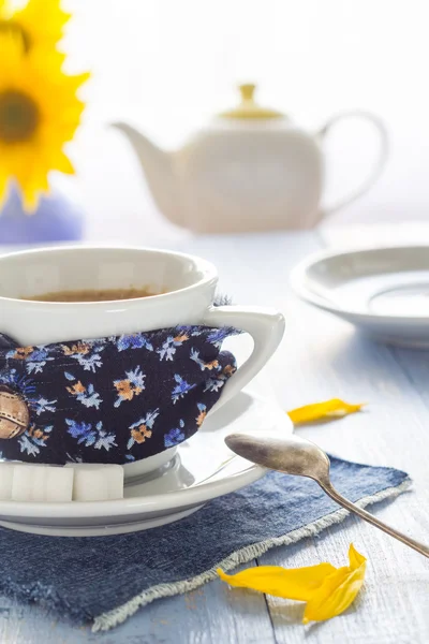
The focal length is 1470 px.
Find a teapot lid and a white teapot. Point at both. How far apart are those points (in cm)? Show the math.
Teapot lid: pixel (250, 106), depth: about 118.5 cm
White teapot: pixel (245, 171), depth: about 117.0 cm
Offset across the image: about 5.4 cm
Depth offset = 118.5 - 117.0 = 1.5 cm
Straight-line distance = sqrt(offset across the image^2 + depth offset^2) = sqrt(5.4^2 + 1.5^2) = 5.6 cm
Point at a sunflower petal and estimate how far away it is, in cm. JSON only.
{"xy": [281, 580], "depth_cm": 49.2}
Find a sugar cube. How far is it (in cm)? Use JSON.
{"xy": [41, 483], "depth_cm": 50.9}
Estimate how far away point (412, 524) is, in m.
0.540
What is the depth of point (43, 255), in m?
0.596
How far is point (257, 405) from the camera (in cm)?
61.5
